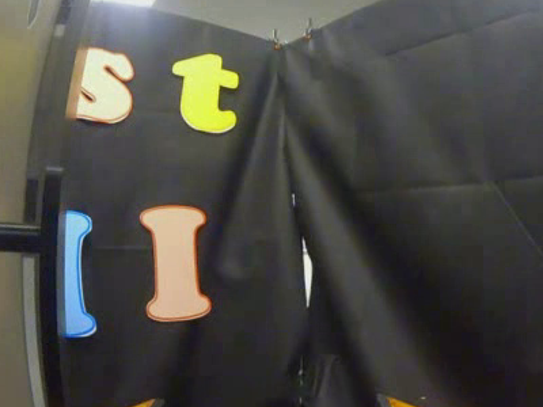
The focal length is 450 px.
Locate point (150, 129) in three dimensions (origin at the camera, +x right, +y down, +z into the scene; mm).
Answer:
(-308, -215, 1065)

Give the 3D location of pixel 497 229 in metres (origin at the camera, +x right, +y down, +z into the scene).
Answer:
(0.449, 0.055, 0.783)

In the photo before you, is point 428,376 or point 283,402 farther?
point 283,402

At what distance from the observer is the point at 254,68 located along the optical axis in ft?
4.262

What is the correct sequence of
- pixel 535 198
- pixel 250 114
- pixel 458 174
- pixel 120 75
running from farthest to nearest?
pixel 250 114, pixel 120 75, pixel 458 174, pixel 535 198

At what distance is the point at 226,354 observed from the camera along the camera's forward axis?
1.045 m

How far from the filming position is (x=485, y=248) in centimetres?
79.8

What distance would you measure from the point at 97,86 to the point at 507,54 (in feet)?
3.201

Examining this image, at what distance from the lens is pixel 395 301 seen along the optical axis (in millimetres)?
935

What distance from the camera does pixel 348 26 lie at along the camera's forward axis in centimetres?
118.6

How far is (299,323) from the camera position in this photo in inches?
43.79

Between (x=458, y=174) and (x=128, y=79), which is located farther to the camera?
(x=128, y=79)

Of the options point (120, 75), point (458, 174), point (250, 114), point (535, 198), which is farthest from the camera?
point (250, 114)

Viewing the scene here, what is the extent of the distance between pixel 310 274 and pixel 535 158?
669 millimetres

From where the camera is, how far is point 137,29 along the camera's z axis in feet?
3.648

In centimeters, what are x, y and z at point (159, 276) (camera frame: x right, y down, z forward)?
(-26.6, 19.4, 99.6)

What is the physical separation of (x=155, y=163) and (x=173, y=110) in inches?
7.05

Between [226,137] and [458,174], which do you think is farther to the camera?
[226,137]

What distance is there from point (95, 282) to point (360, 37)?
1.010 metres

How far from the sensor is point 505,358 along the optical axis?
2.352 ft

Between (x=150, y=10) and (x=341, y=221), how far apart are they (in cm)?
89.0

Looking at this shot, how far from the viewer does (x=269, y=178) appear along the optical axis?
3.993ft

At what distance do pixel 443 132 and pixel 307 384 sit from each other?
31.48 inches
